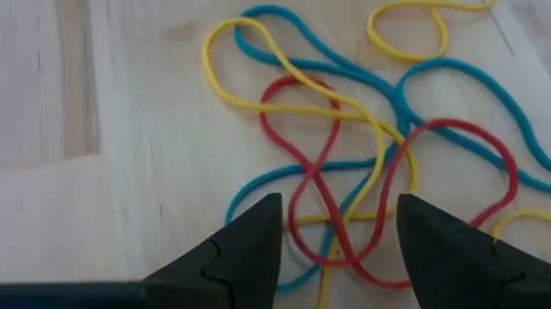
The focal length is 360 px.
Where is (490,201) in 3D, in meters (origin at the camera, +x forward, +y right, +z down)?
(0.115, 0.073, 0.016)

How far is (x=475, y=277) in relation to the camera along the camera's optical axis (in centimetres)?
6.3

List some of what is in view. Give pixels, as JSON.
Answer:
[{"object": "red band", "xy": [332, 204]}]

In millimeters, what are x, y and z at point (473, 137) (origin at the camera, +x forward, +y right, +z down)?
(124, 72, -6)

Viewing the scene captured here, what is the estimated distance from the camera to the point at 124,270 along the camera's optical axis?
10.1 cm

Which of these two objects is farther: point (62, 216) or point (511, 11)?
point (511, 11)

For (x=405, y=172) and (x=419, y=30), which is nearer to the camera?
(x=405, y=172)

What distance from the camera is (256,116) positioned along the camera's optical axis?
0.12 metres

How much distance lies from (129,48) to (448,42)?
122 millimetres

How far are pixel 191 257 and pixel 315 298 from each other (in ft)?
0.15

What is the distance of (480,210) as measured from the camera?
0.373ft

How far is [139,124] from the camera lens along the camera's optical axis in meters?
0.12

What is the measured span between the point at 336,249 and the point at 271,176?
0.03m

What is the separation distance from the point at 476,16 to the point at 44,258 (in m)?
0.18

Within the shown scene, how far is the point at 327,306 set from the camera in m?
0.10

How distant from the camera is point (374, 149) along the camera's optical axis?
0.391 ft

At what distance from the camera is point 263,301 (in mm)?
82
